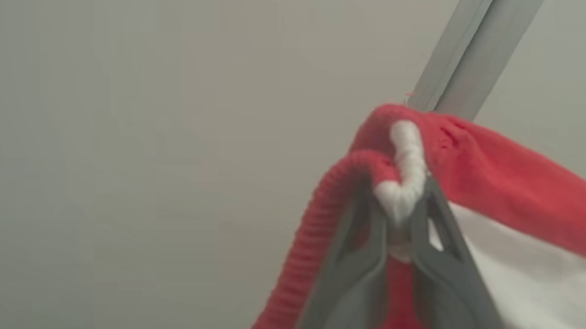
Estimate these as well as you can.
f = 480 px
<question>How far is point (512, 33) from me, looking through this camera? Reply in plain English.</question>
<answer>Depth: 369 millimeters.</answer>
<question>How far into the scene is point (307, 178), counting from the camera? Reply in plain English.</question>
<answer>It's roughly 399 millimeters from the lens.</answer>
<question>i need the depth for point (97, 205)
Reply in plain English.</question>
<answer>374 millimeters from the camera.</answer>
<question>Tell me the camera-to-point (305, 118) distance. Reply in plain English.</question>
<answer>The depth is 370 millimeters.</answer>
